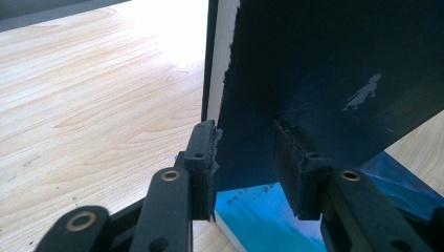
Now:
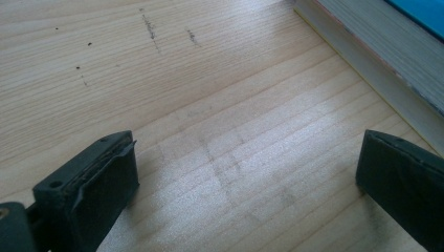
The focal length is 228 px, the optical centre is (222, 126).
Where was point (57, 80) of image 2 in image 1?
out of view
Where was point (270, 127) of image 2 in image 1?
out of view
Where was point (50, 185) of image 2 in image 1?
on the gripper
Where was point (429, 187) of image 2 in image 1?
on the gripper
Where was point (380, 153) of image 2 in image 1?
on the gripper
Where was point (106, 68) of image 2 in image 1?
out of view
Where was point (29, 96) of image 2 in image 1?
out of view
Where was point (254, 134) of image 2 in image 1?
out of view
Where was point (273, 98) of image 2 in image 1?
out of view
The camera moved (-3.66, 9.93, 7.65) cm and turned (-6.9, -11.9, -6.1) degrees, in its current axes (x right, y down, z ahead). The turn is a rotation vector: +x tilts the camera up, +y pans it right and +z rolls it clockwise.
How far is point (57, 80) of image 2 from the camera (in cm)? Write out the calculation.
Same point in image 1: out of view, so can't triangulate
Estimated depth ~ 12.2 cm
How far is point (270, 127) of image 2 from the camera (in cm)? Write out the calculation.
Same point in image 1: out of view, so can't triangulate
Estimated depth ~ 10.8 cm
